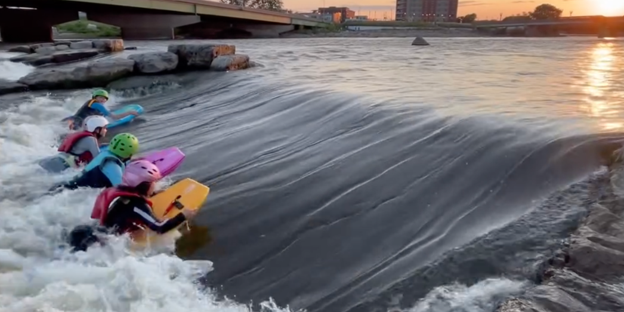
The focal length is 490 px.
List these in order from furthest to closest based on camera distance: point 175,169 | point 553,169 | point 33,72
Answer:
point 33,72
point 175,169
point 553,169

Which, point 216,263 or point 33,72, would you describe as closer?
point 216,263

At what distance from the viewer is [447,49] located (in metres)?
32.4

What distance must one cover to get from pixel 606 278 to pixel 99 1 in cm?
3974

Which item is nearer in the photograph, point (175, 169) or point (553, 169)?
point (553, 169)

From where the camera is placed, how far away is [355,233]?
18.1 feet

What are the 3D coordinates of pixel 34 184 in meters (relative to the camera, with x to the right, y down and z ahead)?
(-4.11, 0.41, 7.45)

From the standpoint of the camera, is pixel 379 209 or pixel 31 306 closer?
pixel 31 306

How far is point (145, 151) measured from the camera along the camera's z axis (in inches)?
371

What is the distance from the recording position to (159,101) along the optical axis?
14636 millimetres

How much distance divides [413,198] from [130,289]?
3415 mm

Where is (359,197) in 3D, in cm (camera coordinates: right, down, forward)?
(61, 53, 634)

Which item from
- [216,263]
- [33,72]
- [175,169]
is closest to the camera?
[216,263]

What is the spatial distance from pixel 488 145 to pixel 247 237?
3857 mm

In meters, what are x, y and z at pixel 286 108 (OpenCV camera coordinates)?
(-0.59, -1.12, 11.56)

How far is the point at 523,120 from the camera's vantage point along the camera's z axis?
8.28 metres

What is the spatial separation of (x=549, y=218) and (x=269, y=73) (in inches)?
554

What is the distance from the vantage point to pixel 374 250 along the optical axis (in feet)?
16.9

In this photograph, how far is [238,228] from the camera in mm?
5831

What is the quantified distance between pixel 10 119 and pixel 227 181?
7449mm

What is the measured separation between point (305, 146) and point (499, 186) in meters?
3.55

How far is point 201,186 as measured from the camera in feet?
20.4

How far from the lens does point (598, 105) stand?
9.87 m
